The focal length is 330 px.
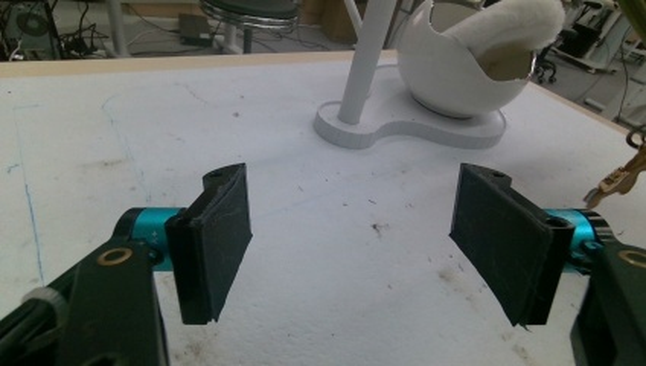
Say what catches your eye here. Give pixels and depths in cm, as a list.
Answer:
- round white bowl-shaped cup [459,72]: 29.4 cm

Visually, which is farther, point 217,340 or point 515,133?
point 515,133

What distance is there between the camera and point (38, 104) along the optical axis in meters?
0.24

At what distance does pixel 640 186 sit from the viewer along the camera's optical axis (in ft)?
1.16

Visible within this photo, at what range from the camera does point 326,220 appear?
21.4cm

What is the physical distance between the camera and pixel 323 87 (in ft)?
1.20

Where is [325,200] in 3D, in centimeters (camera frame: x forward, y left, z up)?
(22.7, -0.1, -1.2)

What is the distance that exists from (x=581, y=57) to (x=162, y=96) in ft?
14.59

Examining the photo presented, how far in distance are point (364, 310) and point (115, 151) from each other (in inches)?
7.40

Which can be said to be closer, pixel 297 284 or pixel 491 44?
pixel 297 284

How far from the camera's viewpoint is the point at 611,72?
3.31 meters

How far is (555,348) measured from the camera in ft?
0.58

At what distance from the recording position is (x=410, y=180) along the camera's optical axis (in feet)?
0.88

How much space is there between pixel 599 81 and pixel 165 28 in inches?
151.45

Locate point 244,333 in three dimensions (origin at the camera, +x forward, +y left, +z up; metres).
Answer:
(0.148, 0.035, -0.068)

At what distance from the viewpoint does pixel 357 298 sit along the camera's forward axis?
175 mm

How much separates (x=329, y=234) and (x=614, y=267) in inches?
5.95

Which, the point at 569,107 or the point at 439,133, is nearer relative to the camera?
the point at 439,133
